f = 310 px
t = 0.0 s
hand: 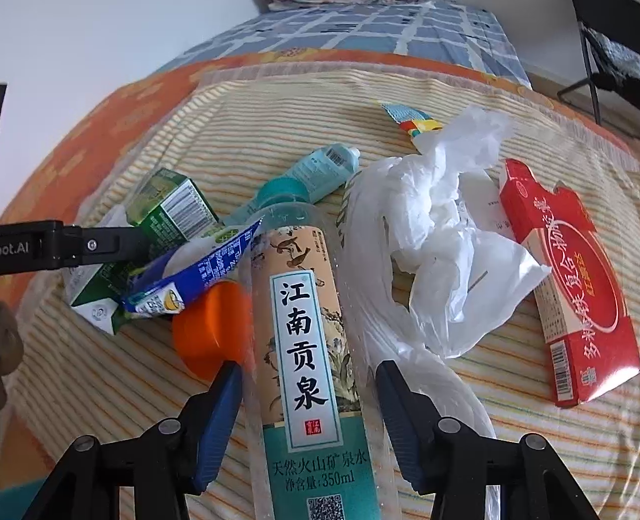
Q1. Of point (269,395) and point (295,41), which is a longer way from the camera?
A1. point (295,41)

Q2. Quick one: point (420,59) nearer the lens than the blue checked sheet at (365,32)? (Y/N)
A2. Y.

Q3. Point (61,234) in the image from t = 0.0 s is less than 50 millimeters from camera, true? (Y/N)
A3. N.

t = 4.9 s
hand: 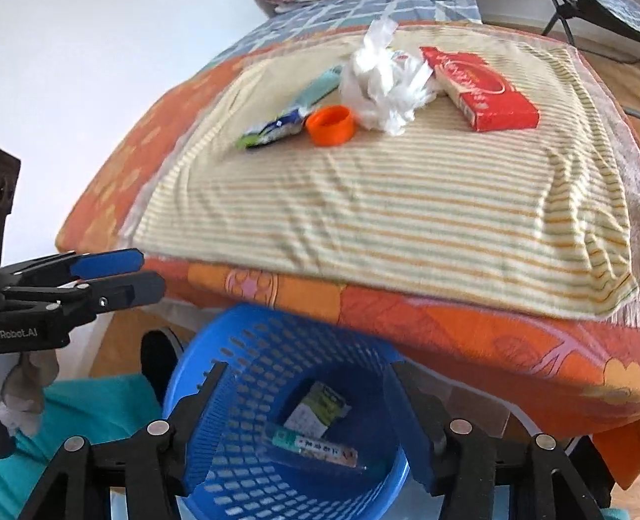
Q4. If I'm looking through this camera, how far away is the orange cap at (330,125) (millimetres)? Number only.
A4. 297

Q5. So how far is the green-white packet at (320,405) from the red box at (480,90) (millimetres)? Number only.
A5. 449

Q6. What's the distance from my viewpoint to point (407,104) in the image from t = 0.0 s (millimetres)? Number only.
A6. 268

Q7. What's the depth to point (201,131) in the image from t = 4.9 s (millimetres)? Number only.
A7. 421

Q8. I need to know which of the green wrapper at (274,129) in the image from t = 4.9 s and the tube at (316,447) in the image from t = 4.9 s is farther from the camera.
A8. tube

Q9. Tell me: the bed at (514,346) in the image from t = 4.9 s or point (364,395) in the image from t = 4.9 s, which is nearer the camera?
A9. bed at (514,346) in the image from t = 4.9 s

